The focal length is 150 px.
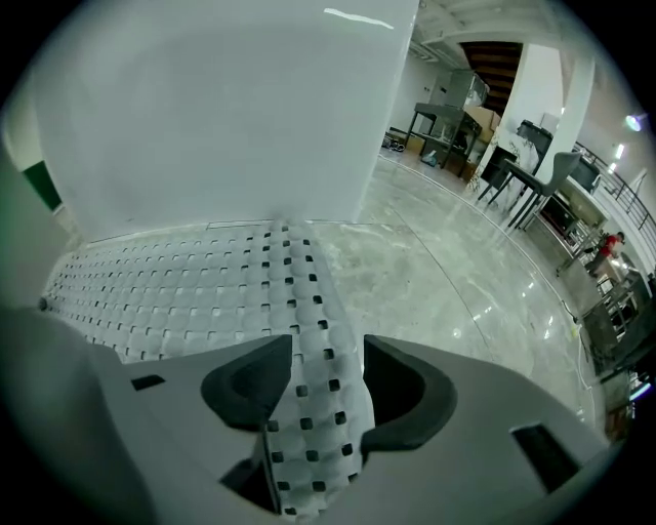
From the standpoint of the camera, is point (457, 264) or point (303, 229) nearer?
point (303, 229)

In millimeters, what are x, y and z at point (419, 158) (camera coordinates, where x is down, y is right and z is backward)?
(-1449, 1332, -1752)

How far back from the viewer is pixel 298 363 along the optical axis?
0.122 metres

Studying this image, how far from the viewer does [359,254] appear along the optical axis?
22.8 cm

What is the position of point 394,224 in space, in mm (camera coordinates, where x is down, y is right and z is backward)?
(-78, 146, -308)

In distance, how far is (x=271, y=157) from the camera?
17.3 cm

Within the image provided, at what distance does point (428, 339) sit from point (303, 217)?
255mm

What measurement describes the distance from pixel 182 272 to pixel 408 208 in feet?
1.615

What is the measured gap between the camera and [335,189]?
0.227 meters

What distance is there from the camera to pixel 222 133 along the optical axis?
133 millimetres

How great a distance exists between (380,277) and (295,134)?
217 mm

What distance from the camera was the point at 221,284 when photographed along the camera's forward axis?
157mm

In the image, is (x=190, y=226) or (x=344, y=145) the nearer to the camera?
(x=344, y=145)

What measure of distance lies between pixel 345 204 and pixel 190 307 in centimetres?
26.3

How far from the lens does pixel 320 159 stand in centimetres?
18.8

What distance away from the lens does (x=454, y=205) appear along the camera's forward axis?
0.535m

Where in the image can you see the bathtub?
[224, 112]

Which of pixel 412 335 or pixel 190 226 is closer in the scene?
pixel 412 335

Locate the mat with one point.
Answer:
(174, 282)
